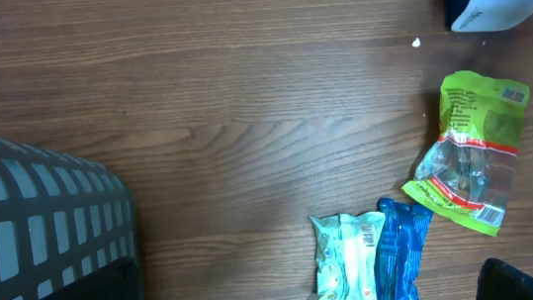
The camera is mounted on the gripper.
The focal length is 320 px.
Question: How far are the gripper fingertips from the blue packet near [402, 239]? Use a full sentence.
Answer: The gap from the gripper tips to the blue packet near [402, 239] is around 288 mm.

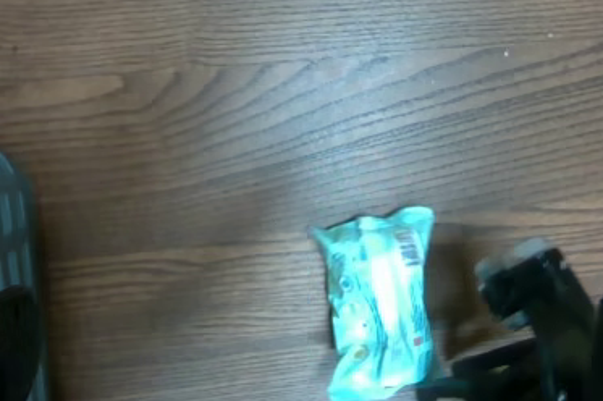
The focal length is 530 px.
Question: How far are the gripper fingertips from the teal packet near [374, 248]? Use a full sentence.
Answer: The gap from the gripper tips to the teal packet near [374, 248] is around 266 mm.

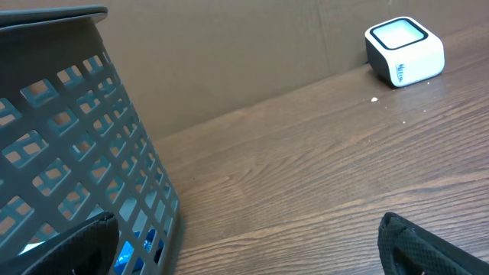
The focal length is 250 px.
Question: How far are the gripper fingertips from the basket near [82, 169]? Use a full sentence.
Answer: The gap from the gripper tips to the basket near [82, 169] is around 151 mm.

